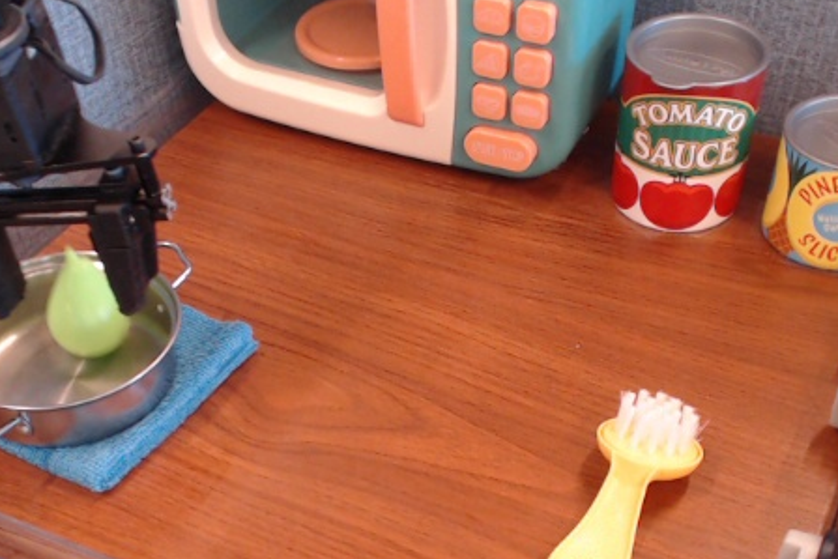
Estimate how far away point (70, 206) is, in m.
0.411
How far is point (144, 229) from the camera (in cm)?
41.9
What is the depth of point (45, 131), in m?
0.396
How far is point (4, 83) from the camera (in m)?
0.371
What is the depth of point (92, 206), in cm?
40.6
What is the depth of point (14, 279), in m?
0.453
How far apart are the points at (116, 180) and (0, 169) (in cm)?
3.9
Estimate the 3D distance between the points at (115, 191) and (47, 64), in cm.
4.9
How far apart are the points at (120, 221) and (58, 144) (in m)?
0.035
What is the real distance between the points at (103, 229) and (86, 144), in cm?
3.0
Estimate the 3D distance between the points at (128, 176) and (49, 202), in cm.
3.2
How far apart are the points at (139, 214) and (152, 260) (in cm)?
3.5
